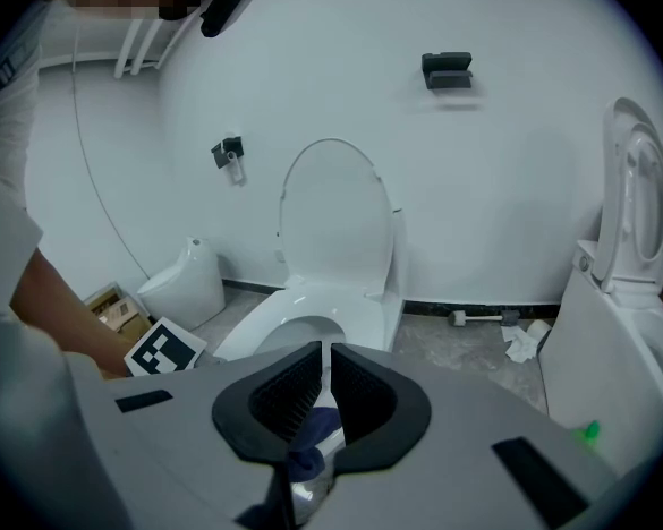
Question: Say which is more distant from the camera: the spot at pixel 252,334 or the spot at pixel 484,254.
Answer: Probably the spot at pixel 484,254.

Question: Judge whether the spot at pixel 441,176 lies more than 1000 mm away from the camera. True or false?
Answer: false

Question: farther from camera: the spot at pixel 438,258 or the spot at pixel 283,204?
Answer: Probably the spot at pixel 438,258.

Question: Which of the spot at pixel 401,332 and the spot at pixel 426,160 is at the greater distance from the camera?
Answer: Looks like the spot at pixel 401,332.

